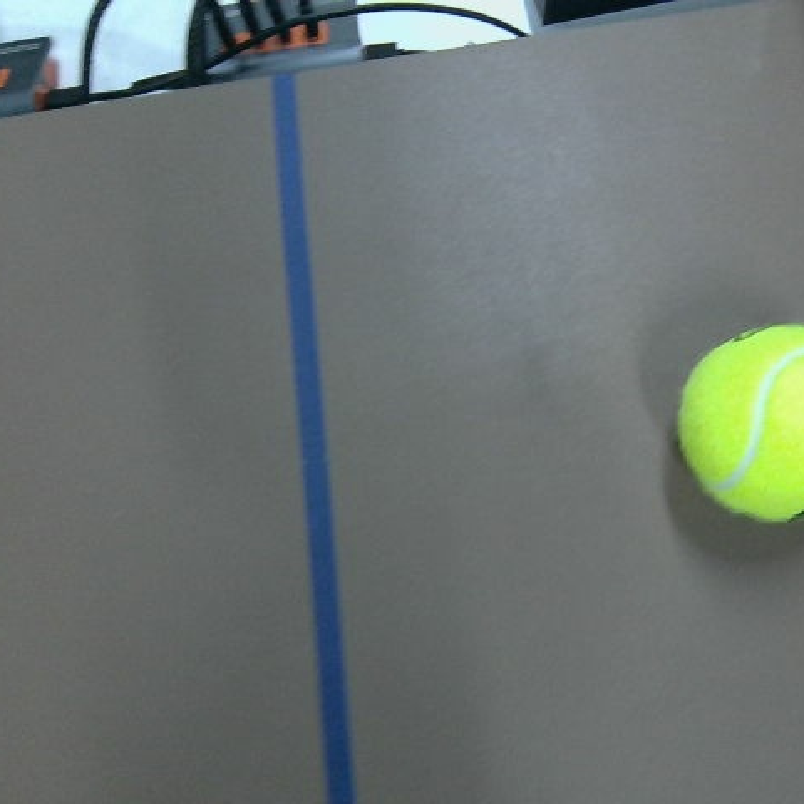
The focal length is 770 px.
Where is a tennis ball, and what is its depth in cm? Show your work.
Location: (783, 426)
Opposite edges: (783, 325), (783, 520)
Size in the image = 520 - 325 = 195 px
True size: about 6.6 cm
Distance from the camera = focal length * true size / size in the image = 770 * 6.6 / 195 = 26.1 cm
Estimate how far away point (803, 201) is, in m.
0.326
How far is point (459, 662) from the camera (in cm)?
28.8
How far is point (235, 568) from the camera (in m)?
0.294
